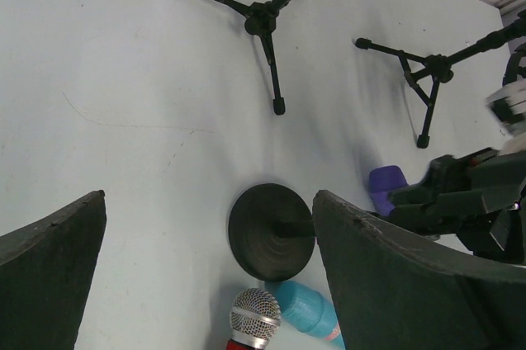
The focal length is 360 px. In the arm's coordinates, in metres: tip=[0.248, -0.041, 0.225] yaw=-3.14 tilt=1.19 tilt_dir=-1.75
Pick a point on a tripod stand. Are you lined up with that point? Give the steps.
Tripod stand: pixel (259, 13)
Where the gripper would land, going straight down: (120, 230)
Error right in the image ~ 0.144 m
Error up in the image ~ 0.263 m
Image right, in the arm's axes = (cos(yaw), sin(yaw)) = (cos(-3.14), sin(-3.14)) = (-1.000, -0.002)
Image up, in the arm's axes = (-sin(yaw), cos(yaw)) = (0.002, -1.000)
Move = error right * image right + error up * image up = 0.144 * (-1.000, -0.002) + 0.263 * (0.002, -1.000) = (-0.143, -0.263) m
Goal = tip + move = (0.248, -0.041) + (-0.143, -0.263) = (0.105, -0.304) m
Distance to move = sqrt((-0.143)**2 + (-0.263)**2) = 0.299 m
Lined up (within 0.02 m)? 0.299 >= 0.02, so no
